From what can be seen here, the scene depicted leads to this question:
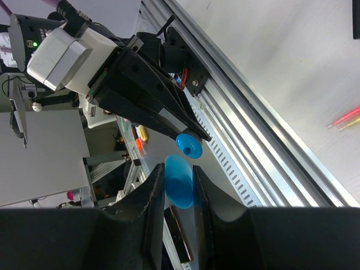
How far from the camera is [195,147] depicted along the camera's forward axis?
19.7cm

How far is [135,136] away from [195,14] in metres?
0.489

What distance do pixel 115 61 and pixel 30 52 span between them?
0.298 ft

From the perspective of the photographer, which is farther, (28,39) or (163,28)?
(163,28)

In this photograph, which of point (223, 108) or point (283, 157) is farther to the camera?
point (223, 108)

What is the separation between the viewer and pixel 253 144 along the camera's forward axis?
392 millimetres

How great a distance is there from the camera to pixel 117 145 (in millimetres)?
2841

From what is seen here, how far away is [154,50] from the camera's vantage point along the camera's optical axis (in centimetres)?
44.1

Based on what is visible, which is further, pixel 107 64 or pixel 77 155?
pixel 77 155

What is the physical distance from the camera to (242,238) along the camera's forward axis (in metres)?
0.037

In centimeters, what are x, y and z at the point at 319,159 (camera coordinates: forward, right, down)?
(29.9, 18.8, 3.0)

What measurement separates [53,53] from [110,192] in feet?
9.467

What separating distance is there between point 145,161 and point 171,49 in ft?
1.465

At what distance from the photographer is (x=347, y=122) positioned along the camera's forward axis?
0.869 feet

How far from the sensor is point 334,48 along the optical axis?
0.267 meters

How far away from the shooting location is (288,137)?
33.6 centimetres

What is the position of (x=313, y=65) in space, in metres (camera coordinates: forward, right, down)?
(0.290, 0.175, -0.095)
